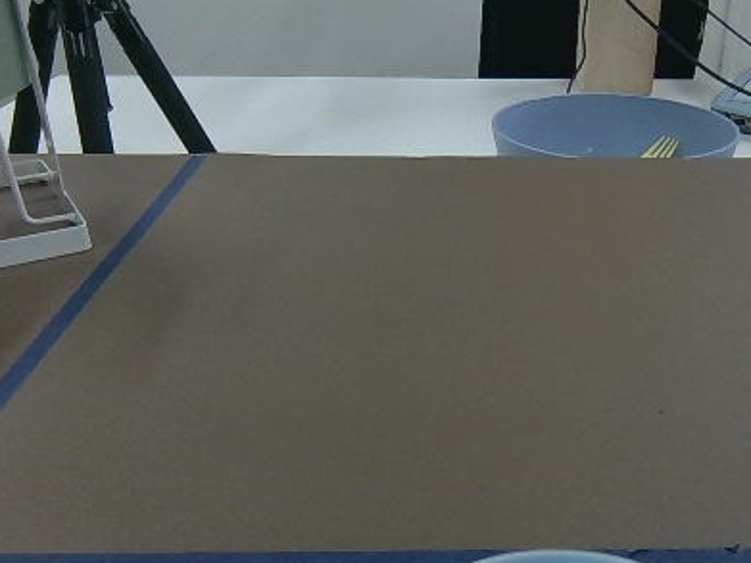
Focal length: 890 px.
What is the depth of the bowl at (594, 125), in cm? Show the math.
True size: about 19.7 cm
Edges: (492, 124), (732, 124)
Apparent size = 732 - 492 = 240 px
Distance from the camera = focal length * true size / apparent size = 890 * 19.7 / 240 = 73.1 cm
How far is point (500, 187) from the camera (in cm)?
56.7
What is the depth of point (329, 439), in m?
0.33
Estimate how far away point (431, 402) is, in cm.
35.2
